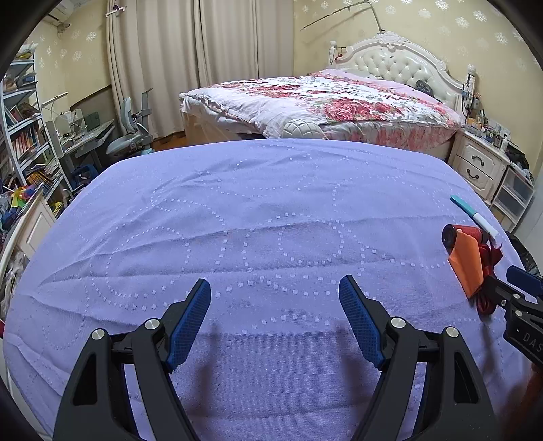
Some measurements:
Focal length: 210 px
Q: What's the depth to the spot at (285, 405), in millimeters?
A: 87 mm
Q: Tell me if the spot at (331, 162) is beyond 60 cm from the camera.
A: No
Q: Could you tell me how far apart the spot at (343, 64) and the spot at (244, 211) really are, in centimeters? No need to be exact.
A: 285 cm
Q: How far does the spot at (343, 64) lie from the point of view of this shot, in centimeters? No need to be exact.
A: 195 cm
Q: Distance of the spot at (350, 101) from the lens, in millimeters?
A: 618 mm
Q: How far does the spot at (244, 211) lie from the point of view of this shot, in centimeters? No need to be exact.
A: 21 cm
